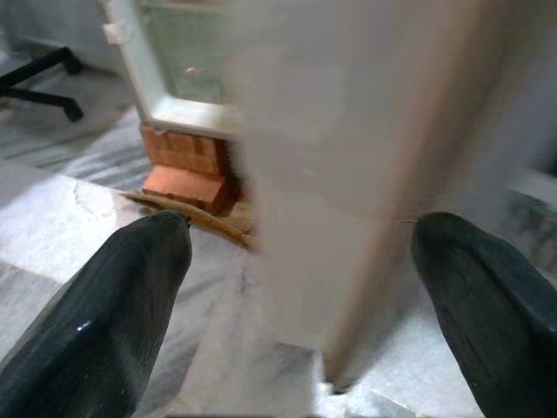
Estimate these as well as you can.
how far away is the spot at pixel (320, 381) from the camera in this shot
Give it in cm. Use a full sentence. Seen from the camera, the spot at pixel (320, 381) lies at a depth of 67.4 cm.
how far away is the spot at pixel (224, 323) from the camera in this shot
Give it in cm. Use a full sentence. Seen from the camera, the spot at pixel (224, 323) lies at a depth of 74.9 cm.
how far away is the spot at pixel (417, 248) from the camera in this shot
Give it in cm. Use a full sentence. Seen from the camera, the spot at pixel (417, 248) lies at a depth of 9.6 cm.
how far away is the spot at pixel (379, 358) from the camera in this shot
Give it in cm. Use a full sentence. Seen from the camera, the spot at pixel (379, 358) lies at a depth of 69.7 cm.
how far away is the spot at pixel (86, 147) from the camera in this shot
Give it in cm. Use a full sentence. Seen from the camera, the spot at pixel (86, 147) lies at a depth of 104.1 cm.
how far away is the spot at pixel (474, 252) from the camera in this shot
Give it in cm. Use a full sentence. Seen from the camera, the spot at pixel (474, 252) lies at a depth of 7.3 cm.
